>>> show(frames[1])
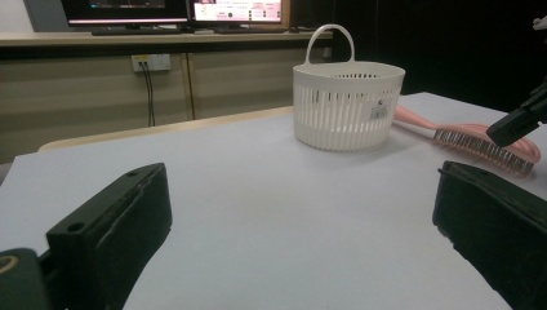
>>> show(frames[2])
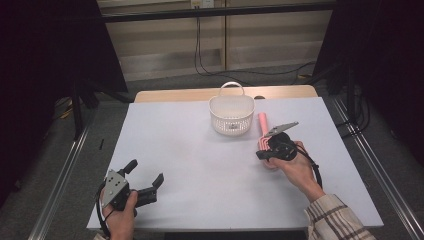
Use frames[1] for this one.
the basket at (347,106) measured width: 14.0 cm
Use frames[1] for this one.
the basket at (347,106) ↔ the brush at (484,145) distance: 18.3 cm
